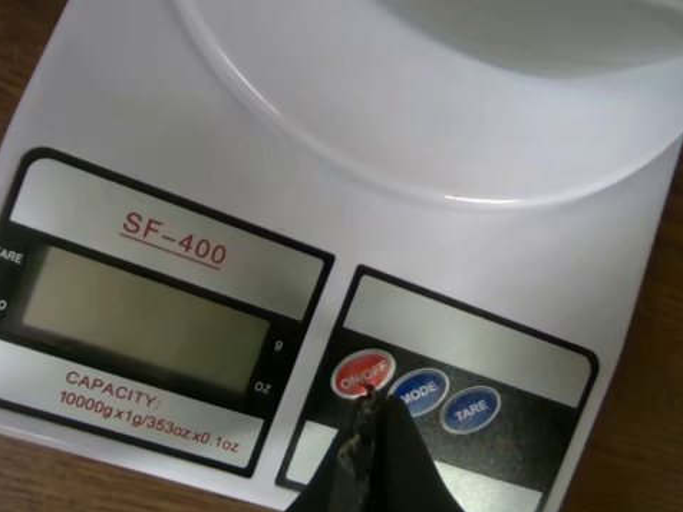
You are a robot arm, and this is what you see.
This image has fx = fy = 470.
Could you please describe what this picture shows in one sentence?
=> A dark gripper tip is positioned near the buttons of a white SF-400 digital scale resting on a brown wooden-looking surface.
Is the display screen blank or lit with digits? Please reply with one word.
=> Blank
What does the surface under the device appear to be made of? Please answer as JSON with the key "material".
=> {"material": "wood"}
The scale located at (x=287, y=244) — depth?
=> 10.9 centimeters.
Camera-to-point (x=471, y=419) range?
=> 11.4 centimeters.
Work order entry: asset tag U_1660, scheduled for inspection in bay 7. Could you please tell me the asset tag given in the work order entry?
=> The asset tag is U_1660.
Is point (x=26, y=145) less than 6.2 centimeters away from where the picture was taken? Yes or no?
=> No.
